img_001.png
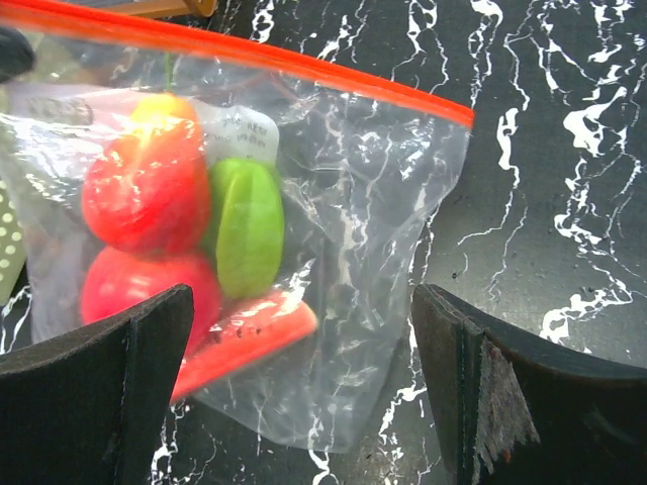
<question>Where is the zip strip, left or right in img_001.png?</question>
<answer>left</answer>
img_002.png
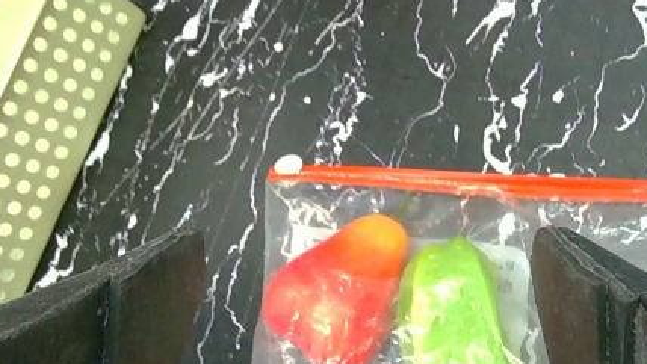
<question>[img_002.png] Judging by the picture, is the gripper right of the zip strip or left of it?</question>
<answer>left</answer>
